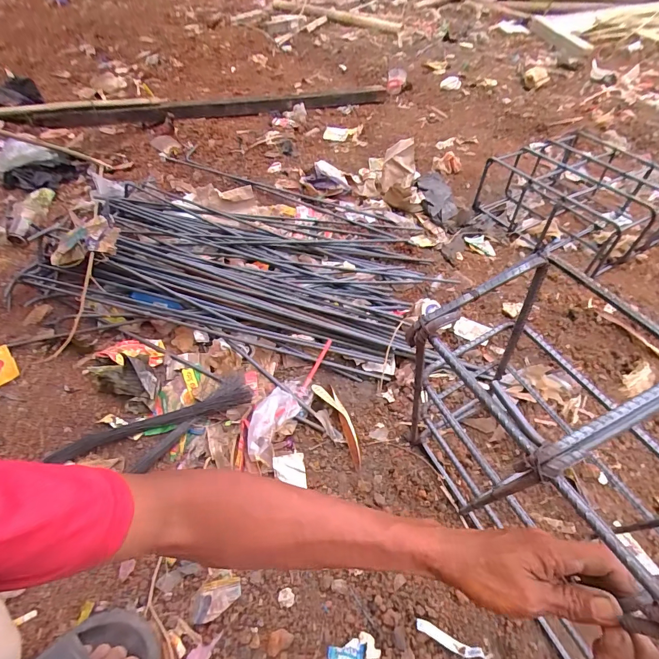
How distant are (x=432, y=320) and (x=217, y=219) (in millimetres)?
864

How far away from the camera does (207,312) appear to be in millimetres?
818

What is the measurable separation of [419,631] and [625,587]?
0.319 metres

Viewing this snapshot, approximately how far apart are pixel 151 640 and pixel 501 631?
0.443 m

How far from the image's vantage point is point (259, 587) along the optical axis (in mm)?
521

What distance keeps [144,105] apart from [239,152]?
454 mm

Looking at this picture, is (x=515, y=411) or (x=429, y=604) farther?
(x=429, y=604)

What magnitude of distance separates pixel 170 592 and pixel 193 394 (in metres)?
0.298

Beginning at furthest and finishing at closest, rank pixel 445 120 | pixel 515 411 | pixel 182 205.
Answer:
pixel 445 120, pixel 182 205, pixel 515 411

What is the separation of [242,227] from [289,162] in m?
0.425

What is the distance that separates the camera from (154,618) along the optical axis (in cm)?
49.2

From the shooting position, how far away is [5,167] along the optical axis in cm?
120.5

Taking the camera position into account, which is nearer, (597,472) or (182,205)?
(597,472)

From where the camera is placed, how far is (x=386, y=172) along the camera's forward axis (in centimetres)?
113.7

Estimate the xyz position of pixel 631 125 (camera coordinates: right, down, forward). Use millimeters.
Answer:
(1193, -803, 1508)

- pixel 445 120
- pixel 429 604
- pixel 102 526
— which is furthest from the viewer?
pixel 445 120

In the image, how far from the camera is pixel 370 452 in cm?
65.1

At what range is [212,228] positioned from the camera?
101.4cm

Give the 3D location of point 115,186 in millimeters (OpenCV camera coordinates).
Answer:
(-631, -421, 1127)

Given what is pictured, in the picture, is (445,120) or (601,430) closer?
(601,430)

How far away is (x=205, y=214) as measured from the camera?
1.062 meters

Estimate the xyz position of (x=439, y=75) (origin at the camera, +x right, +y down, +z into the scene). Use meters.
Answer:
(0.594, -1.368, 2.063)

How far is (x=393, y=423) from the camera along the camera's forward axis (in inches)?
27.00
